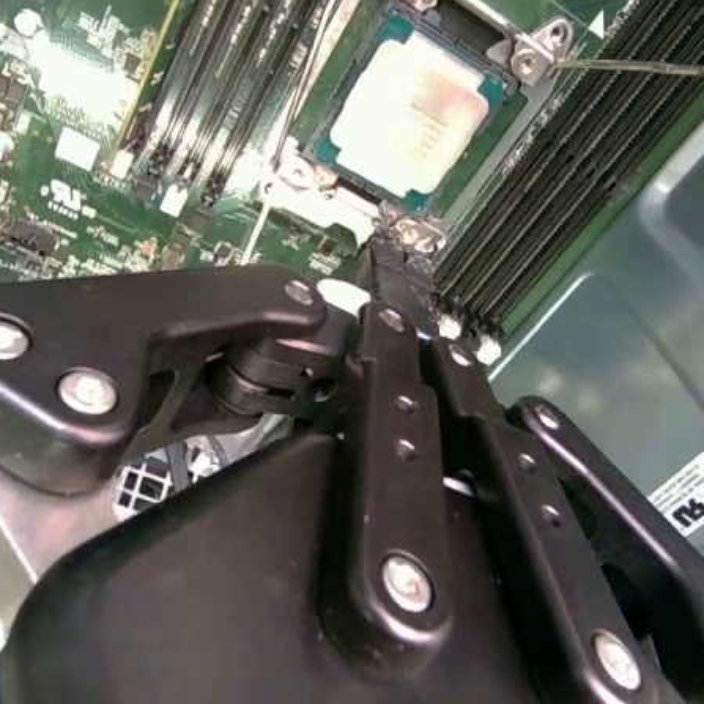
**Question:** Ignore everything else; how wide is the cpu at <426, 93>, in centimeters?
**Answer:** 4.4 centimeters

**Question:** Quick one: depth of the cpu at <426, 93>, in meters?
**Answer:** 0.203 meters

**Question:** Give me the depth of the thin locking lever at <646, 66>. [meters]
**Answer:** 0.162 meters

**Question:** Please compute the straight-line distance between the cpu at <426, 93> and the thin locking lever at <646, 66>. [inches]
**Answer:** 2.6 inches

